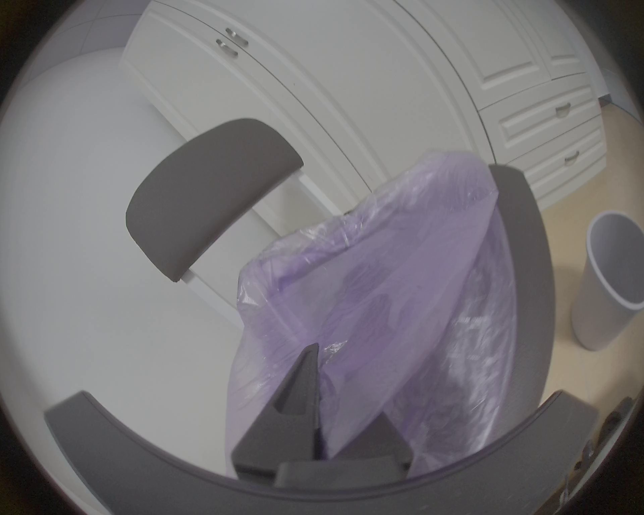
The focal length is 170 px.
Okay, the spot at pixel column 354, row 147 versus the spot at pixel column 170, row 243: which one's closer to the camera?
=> The spot at pixel column 170, row 243
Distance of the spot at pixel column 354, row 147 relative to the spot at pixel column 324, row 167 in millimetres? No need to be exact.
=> 110mm
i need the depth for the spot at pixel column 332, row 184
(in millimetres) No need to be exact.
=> 529mm
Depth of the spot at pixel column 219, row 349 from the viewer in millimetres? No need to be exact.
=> 499mm
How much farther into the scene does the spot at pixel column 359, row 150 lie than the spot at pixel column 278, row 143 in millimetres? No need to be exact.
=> 91mm
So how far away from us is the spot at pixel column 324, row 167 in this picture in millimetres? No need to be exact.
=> 496mm
